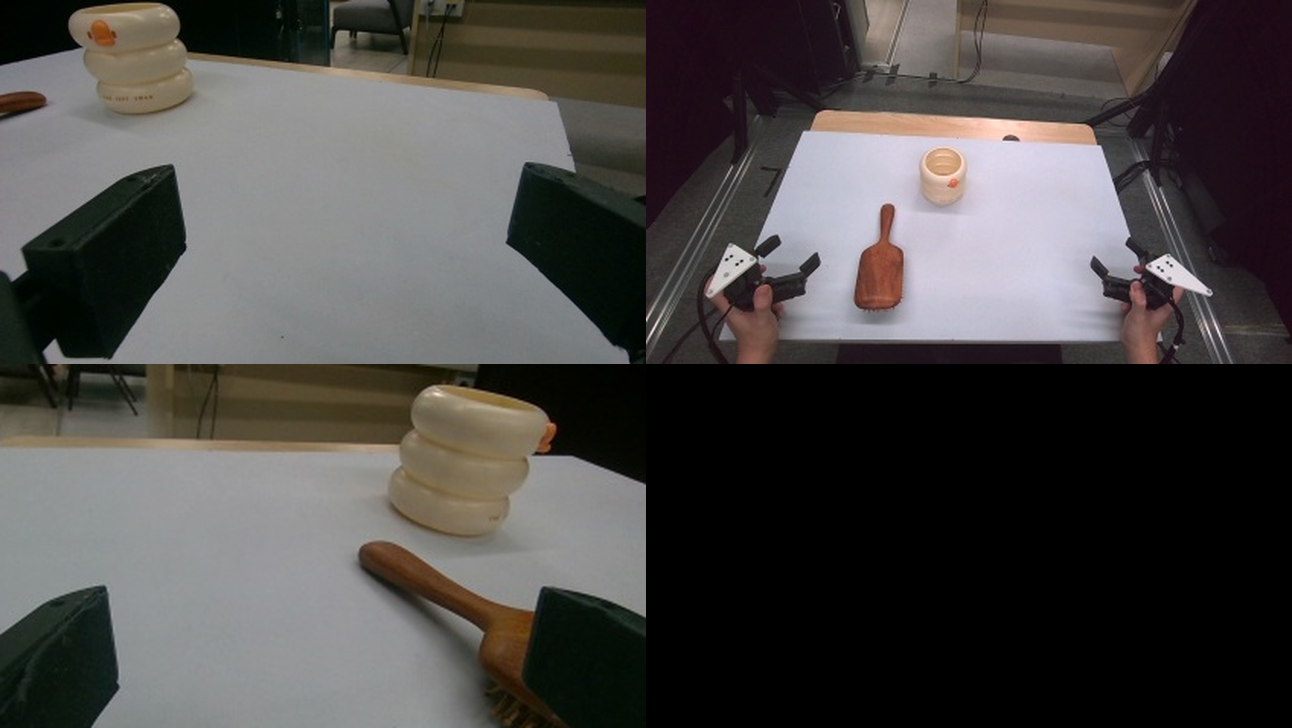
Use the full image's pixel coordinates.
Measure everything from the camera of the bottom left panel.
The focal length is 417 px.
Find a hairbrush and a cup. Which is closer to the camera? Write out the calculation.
Hairbrush: pixel (461, 602), depth: about 22.2 cm
Cup: pixel (469, 458), depth: about 30.7 cm
Comparison: 22.2 < 30.7
Closer to the camera: hairbrush
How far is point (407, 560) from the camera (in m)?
0.26
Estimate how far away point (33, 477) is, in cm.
32.7
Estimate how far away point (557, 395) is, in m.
1.17
